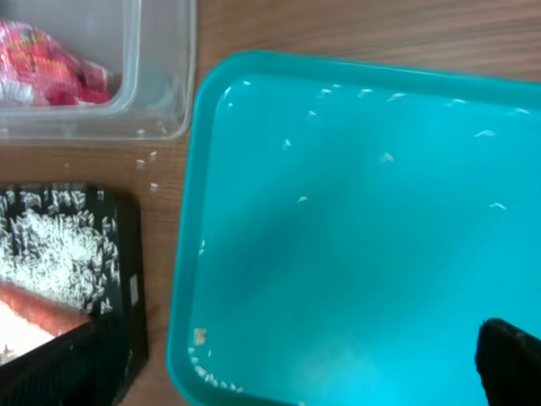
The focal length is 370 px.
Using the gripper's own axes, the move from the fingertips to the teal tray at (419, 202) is 9.0 cm right, 5.2 cm down and 18.6 cm forward.
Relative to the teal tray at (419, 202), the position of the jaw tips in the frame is lower.
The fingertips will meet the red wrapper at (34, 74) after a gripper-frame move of 22.3 cm left, 3.6 cm up and 24.4 cm forward.
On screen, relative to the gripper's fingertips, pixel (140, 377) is lower.
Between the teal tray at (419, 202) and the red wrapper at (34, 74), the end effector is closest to the teal tray.
